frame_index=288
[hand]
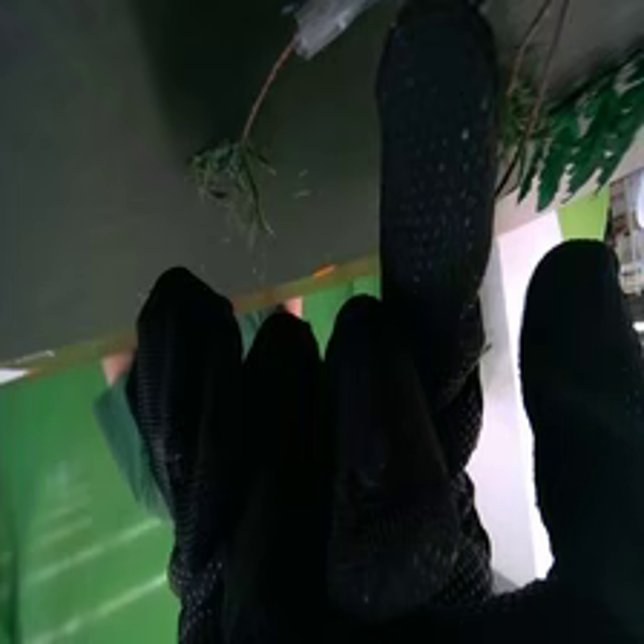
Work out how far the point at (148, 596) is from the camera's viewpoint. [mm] roughly 1182mm
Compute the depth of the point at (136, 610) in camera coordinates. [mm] roughly 1167mm
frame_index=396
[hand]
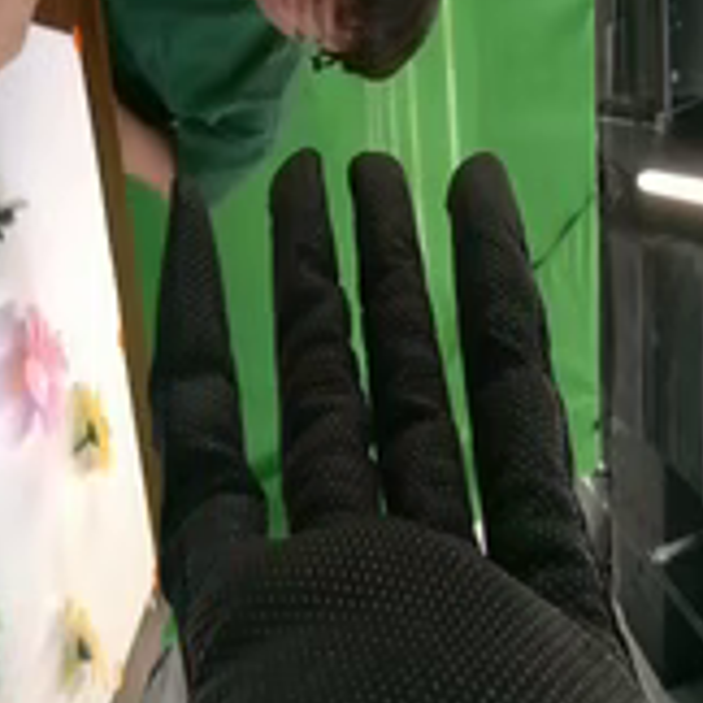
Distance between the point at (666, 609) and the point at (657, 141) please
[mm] roughly 1421mm
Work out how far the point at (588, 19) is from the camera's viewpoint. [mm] roughly 1383mm
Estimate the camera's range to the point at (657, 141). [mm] roughly 2380mm
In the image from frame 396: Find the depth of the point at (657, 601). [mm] roughly 2677mm
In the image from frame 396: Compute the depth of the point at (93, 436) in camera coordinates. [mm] roughly 392mm
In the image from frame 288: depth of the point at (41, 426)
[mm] roughly 1084mm
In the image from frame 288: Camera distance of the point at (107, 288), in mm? roughly 187mm
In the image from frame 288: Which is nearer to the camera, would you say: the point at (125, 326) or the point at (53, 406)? the point at (125, 326)
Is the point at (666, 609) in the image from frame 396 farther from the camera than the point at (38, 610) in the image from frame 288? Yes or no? yes
